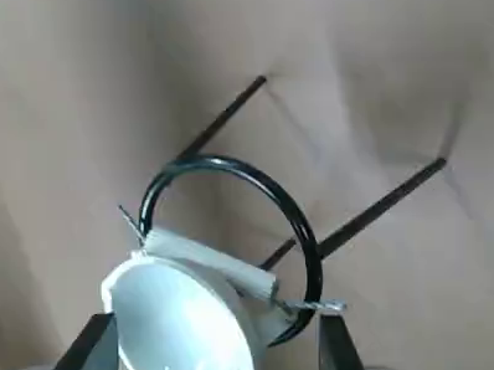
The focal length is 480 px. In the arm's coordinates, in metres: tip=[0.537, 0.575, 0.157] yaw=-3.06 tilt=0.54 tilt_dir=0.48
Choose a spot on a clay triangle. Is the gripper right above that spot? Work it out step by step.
Clay triangle: pixel (210, 257)
Where the gripper would land: (236, 314)
Offset right in the image ~ -0.018 m
Offset up in the image ~ 0.011 m
Image right, in the arm's axes = (cos(yaw), sin(yaw)) = (cos(-3.06), sin(-3.06)) = (-0.997, -0.082)
Image up, in the arm's axes = (-sin(yaw), cos(yaw)) = (0.082, -0.997)
Move = offset right * image right + offset up * image up = -0.018 * (-0.997, -0.082) + 0.011 * (0.082, -0.997) = (0.019, -0.009) m
New position = tip + move = (0.537, 0.575) + (0.019, -0.009) = (0.556, 0.566) m
Length of the move = sqrt(0.019**2 + (-0.009)**2) = 0.021 m
Lined up (within 0.02 m)? 0.021 >= 0.02, so no
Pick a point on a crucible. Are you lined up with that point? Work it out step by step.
Crucible: pixel (181, 344)
Where the gripper would land: (236, 314)
Offset right in the image ~ -0.023 m
Offset up in the image ~ -0.021 m
Image right, in the arm's axes = (cos(yaw), sin(yaw)) = (cos(-3.06), sin(-3.06)) = (-0.997, -0.082)
Image up, in the arm's axes = (-sin(yaw), cos(yaw)) = (0.082, -0.997)
Move = offset right * image right + offset up * image up = -0.023 * (-0.997, -0.082) + (-0.021) * (0.082, -0.997) = (0.021, 0.023) m
New position = tip + move = (0.537, 0.575) + (0.021, 0.023) = (0.558, 0.598) m
Length of the move = sqrt(0.021**2 + 0.023**2) = 0.031 m
Lined up (within 0.02 m)? 0.031 >= 0.02, so no
